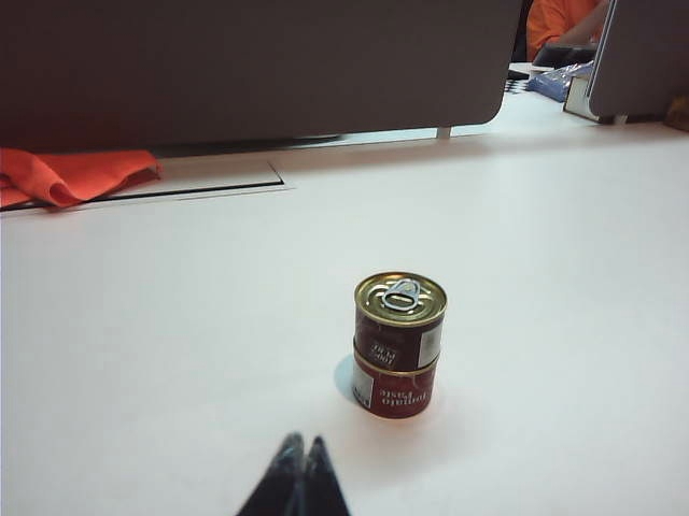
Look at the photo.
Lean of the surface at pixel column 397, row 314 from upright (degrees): 86°
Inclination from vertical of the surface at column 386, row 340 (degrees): 1°
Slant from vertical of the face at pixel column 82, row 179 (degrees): 84°
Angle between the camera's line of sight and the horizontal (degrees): 30°
